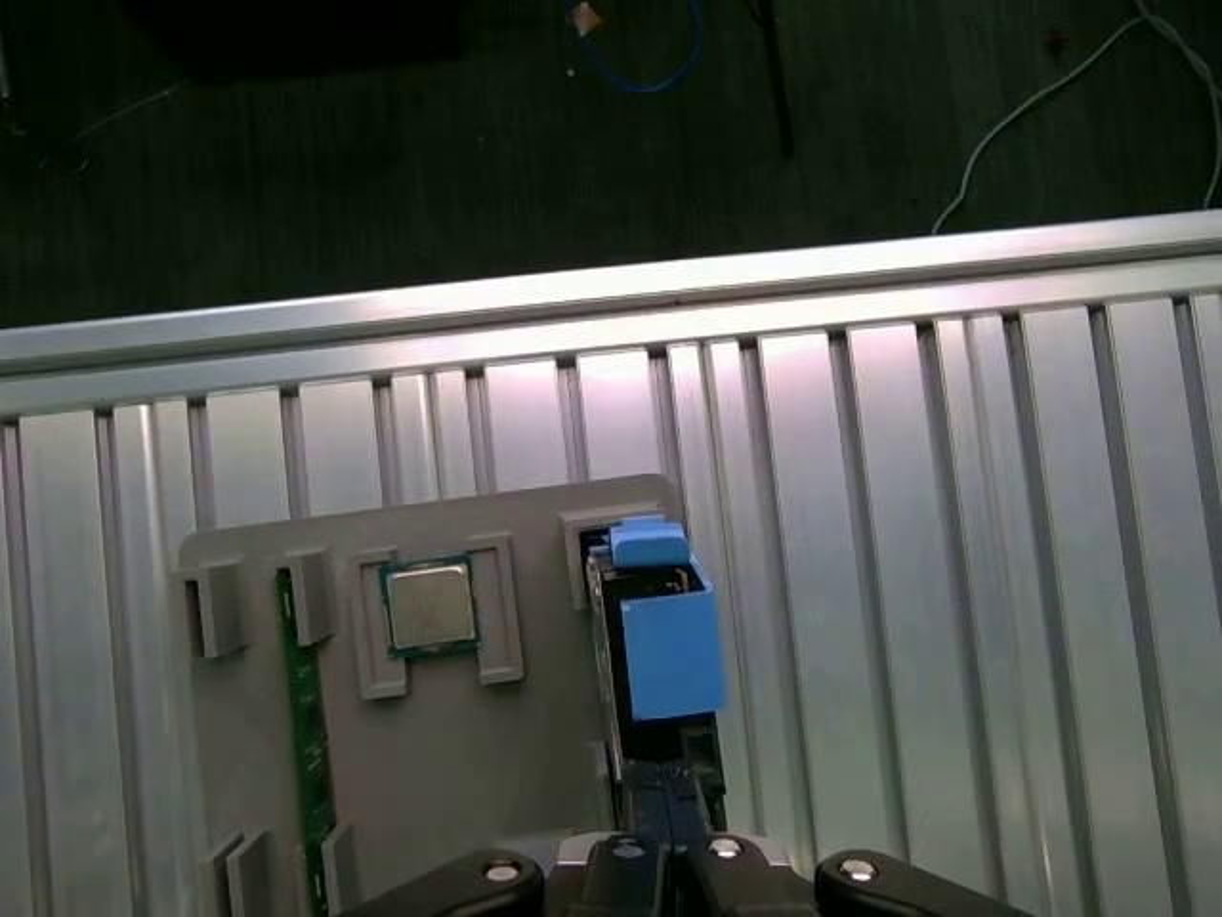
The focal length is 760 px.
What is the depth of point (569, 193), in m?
1.153
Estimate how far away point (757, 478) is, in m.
0.326
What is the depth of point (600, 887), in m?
0.098
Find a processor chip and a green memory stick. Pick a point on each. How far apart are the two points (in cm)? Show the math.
Processor chip: at (430, 604), depth ≈ 29.7 cm
Green memory stick: at (310, 753), depth ≈ 29.0 cm
Gap across the image ≈ 7.3 cm
Depth gap = 29.7 − 29.0 = 0.7 cm
Total distance = √(gap across the image² + depth gap²) = √(7.3² + 0.7²) = 7.3 cm
